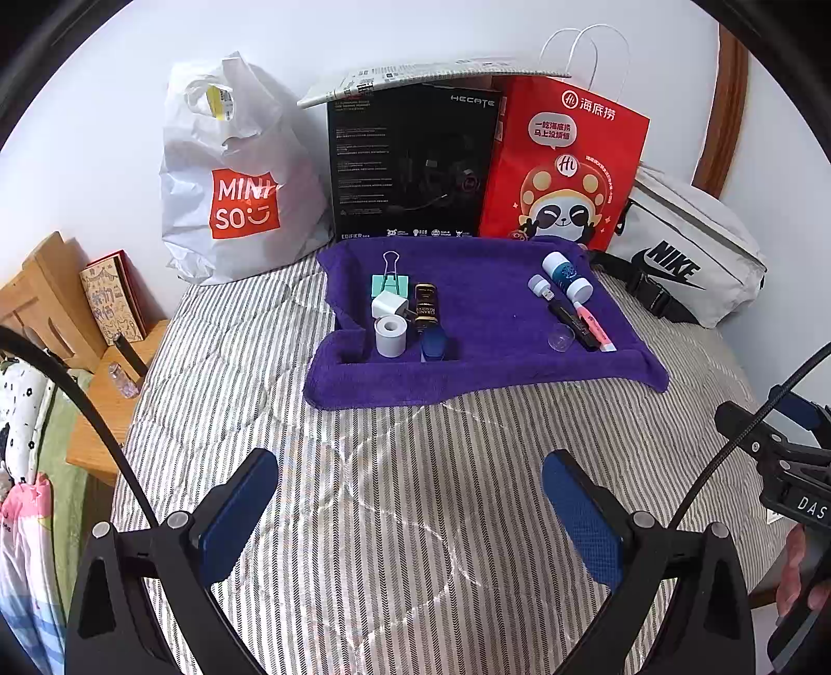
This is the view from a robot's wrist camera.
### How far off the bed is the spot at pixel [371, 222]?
Its height is 1.6 inches.

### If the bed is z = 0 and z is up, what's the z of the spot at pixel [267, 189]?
Its height is 5.2 inches.

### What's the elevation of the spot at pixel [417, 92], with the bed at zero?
It's 8.9 inches up.

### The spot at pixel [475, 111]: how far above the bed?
It's 8.1 inches up.

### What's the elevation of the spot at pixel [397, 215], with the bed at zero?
Its height is 2.0 inches.

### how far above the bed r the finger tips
The drop is 4.7 inches.

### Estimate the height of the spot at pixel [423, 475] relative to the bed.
It's 0.0 inches up.

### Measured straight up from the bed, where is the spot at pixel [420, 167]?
It's 4.8 inches up.

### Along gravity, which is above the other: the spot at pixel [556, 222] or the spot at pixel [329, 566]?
The spot at pixel [556, 222] is higher.

